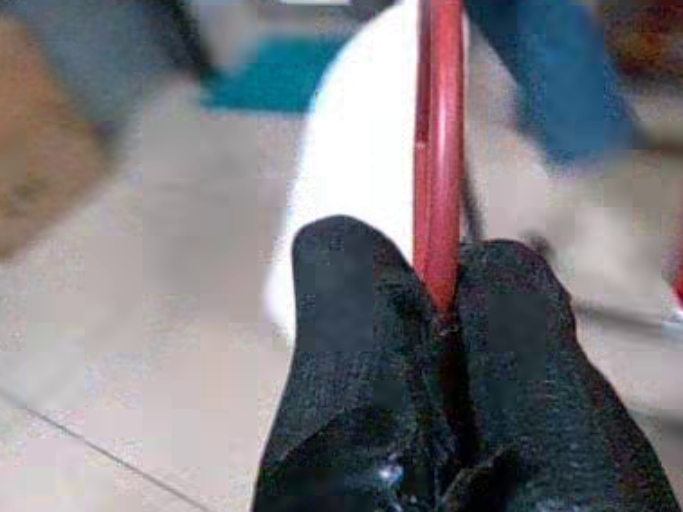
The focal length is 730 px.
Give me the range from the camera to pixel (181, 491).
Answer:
1029 millimeters
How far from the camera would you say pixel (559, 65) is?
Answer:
501 millimeters
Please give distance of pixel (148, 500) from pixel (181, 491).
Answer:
48 millimeters
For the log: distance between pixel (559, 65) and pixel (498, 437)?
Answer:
483 millimeters
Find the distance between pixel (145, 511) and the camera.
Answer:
1026 millimeters
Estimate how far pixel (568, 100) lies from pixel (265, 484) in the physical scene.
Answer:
491 millimeters
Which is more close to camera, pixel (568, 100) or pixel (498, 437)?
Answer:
pixel (498, 437)
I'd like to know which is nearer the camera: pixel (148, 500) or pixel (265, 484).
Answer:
pixel (265, 484)
